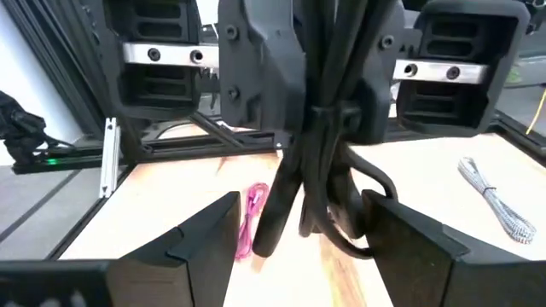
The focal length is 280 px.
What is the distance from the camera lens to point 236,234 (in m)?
0.097

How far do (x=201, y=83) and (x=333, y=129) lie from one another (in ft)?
0.247

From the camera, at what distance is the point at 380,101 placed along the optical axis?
0.283 feet

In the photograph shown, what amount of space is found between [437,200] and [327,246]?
0.174m

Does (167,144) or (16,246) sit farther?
(167,144)

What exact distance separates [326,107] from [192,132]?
1.942ft

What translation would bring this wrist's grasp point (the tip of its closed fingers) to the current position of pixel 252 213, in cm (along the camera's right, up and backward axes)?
(-4.9, -7.0, -29.5)

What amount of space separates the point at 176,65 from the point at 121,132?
48.4cm

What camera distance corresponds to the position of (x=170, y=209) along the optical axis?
17.30 inches

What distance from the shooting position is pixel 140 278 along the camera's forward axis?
41 millimetres

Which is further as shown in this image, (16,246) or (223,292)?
(16,246)

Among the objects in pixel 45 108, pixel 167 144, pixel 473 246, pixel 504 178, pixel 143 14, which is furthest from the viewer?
pixel 45 108

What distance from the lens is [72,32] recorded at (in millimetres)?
447

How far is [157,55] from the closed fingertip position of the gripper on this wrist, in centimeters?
9.5

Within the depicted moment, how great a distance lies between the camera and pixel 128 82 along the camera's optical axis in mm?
137

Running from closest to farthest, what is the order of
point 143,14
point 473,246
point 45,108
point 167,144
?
point 473,246 < point 143,14 < point 167,144 < point 45,108

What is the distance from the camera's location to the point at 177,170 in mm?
535

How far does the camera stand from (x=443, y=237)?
6.6 cm

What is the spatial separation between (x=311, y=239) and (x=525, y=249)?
0.786 ft

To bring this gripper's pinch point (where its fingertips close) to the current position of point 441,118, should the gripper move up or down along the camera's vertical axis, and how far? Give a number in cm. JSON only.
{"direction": "up", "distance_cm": 3.6}

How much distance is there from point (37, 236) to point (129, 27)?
46.3 cm

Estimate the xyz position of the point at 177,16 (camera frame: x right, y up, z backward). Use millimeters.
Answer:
(-45, 60, -121)

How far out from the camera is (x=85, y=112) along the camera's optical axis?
96.43 inches

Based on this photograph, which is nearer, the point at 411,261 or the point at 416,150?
the point at 411,261

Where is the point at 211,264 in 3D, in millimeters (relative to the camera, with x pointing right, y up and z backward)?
(-18, -29, -72)

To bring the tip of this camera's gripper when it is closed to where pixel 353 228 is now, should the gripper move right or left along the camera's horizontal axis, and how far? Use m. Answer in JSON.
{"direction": "right", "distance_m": 0.018}

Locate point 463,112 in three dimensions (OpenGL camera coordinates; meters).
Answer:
(0.094, 0.021, -0.139)
